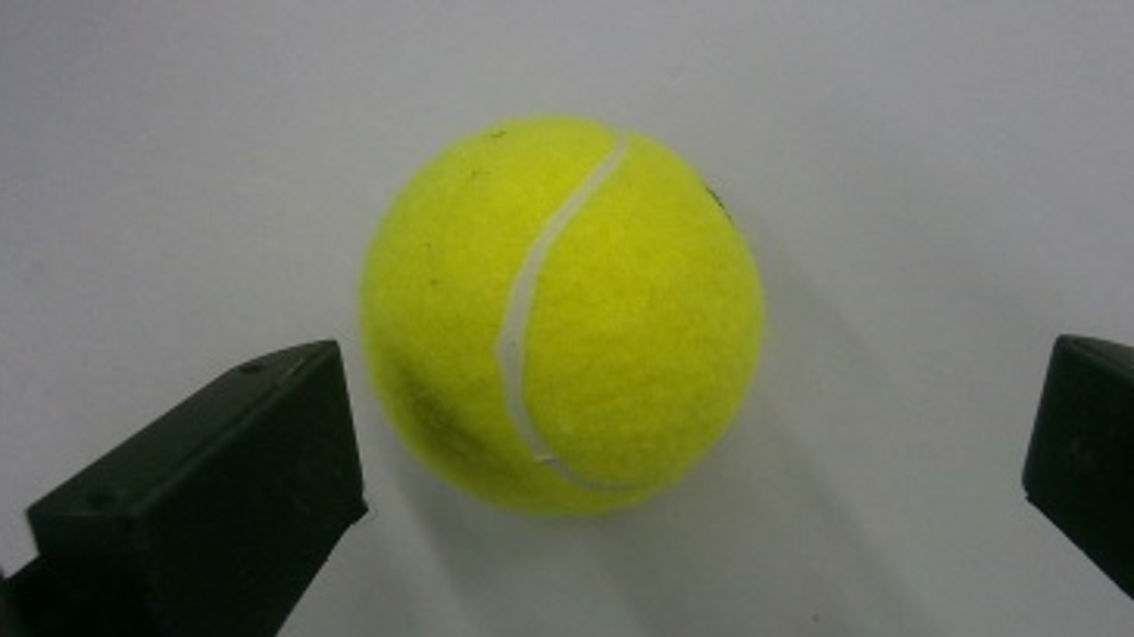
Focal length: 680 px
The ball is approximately 57 mm in width.
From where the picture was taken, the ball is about 87 mm away.
